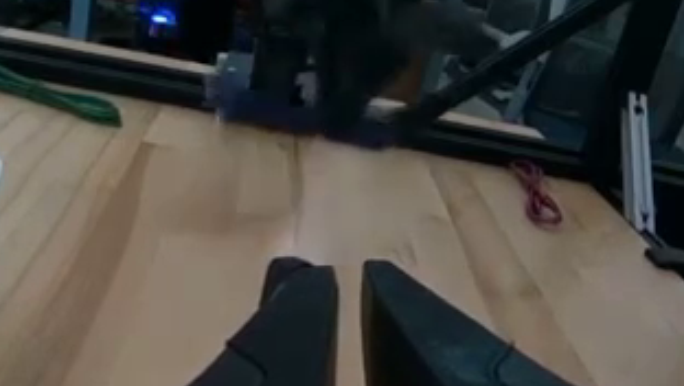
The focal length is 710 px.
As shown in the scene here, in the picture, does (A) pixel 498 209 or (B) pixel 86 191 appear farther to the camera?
(A) pixel 498 209

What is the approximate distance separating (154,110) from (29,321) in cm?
38.2

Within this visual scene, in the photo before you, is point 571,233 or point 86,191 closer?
point 86,191

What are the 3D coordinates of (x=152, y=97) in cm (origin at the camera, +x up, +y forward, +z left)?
(10.2, 74.8, 20.4)

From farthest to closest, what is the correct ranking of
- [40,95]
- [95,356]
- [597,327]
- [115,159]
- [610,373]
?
[40,95] > [115,159] > [597,327] > [610,373] > [95,356]

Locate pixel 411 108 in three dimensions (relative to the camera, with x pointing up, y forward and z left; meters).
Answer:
(0.093, 0.788, -0.074)

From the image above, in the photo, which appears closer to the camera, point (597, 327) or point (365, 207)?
point (597, 327)

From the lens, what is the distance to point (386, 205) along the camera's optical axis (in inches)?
24.94

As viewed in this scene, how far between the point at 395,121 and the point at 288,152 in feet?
0.483

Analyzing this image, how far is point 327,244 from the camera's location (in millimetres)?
539

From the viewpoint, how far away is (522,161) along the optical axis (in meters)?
0.816

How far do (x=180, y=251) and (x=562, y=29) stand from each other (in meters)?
0.481

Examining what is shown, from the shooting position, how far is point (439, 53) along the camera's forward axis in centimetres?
48.3

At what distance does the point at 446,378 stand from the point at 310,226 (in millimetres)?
490

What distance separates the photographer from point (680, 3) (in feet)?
2.414

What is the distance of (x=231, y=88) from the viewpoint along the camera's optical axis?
750mm

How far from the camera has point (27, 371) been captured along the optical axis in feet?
1.102

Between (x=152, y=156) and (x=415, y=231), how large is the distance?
0.772 feet

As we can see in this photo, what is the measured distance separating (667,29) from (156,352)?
624mm

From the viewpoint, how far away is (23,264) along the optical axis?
41.7 centimetres

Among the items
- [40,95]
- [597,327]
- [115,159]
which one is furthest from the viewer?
[40,95]

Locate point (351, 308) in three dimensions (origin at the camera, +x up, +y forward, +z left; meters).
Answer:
(-0.075, 0.465, -0.005)

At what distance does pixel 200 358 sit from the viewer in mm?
380
